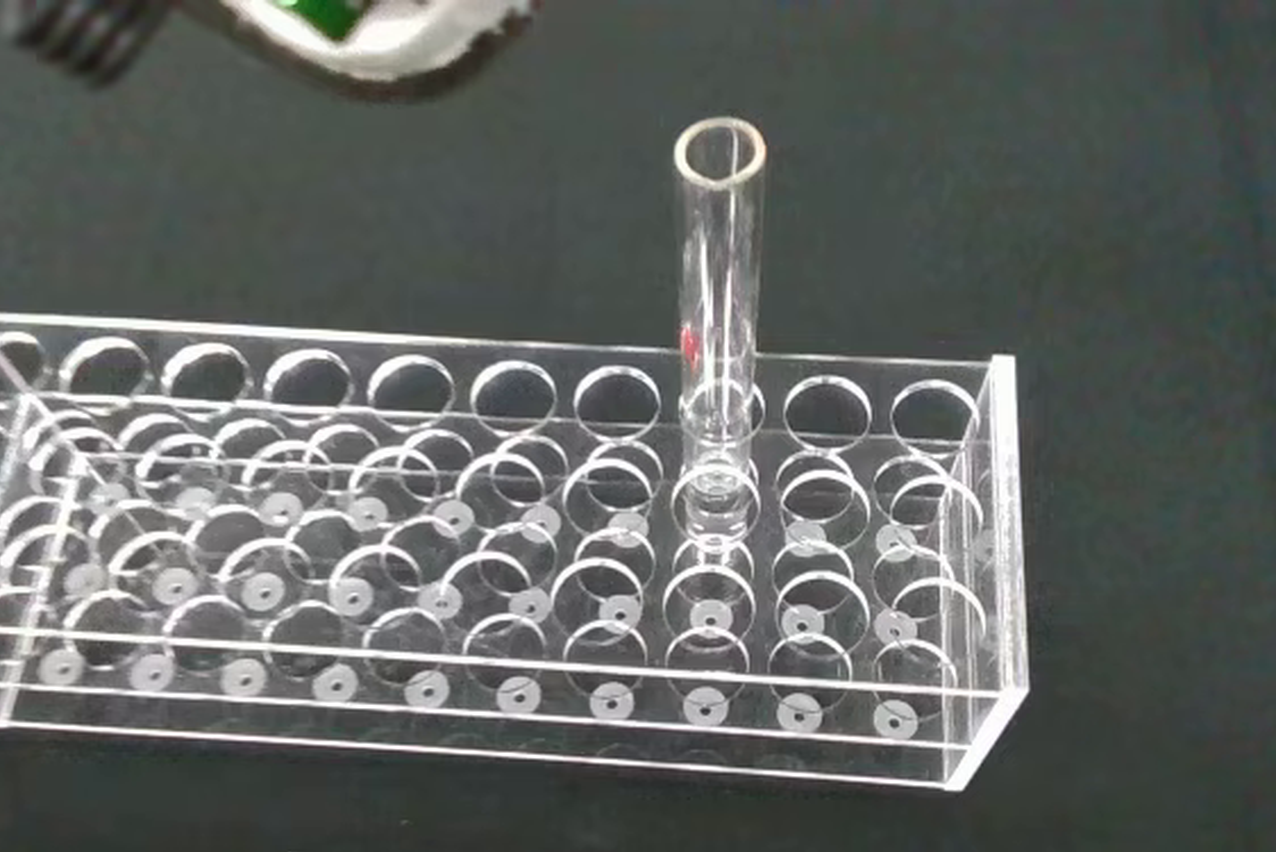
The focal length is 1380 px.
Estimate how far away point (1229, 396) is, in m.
0.39
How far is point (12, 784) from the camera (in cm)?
35.5
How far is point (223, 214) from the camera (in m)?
0.43
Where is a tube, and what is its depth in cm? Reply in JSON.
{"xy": [720, 153], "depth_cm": 25.4}
